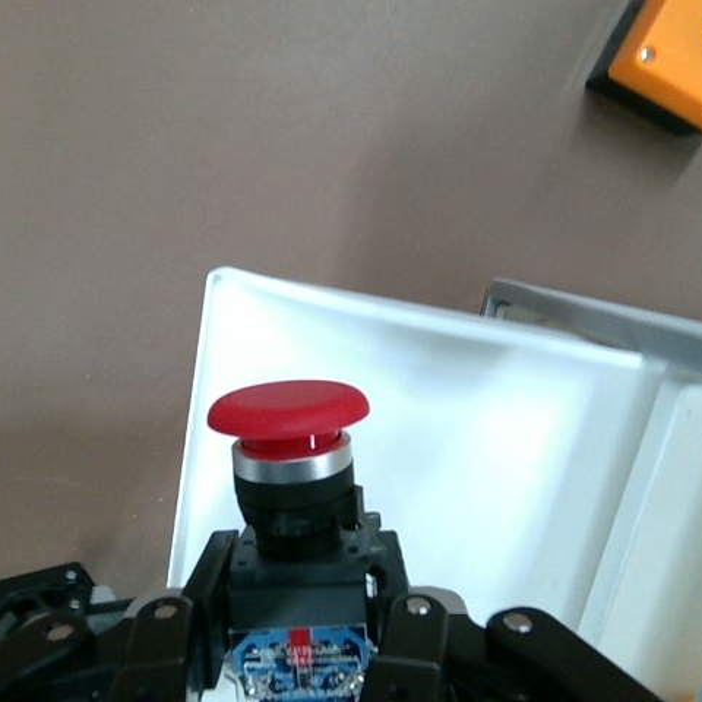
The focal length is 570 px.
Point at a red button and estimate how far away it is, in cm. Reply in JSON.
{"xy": [290, 414], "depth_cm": 13.3}
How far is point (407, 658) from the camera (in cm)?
9.3
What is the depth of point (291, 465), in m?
0.13
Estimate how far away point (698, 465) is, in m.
0.24
